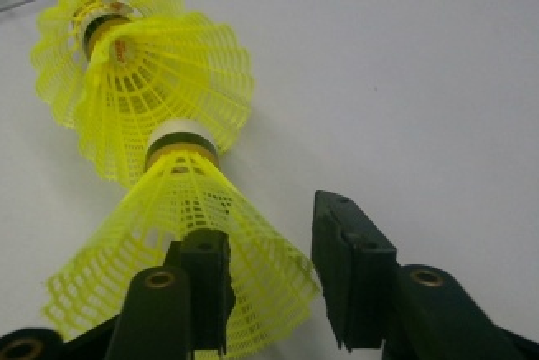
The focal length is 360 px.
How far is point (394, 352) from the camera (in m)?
0.068
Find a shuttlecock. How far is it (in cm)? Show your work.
Location: (147, 70)
Endpoints: (37, 89), (248, 102)
Apparent size = √((248 − 37)² + (102 − 89)²) = 211 px
Actual size ≈ 8.9 cm
Depth = focal length × actual size ÷ apparent size = 360 × 8.9 ÷ 211 = 15.2 cm
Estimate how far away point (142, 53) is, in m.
0.148
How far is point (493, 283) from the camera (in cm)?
12.7
